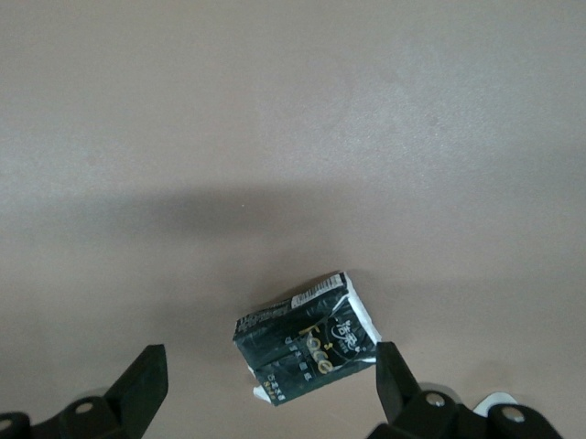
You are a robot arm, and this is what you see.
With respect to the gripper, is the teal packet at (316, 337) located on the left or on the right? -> right
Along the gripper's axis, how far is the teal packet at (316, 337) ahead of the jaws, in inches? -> 1.2
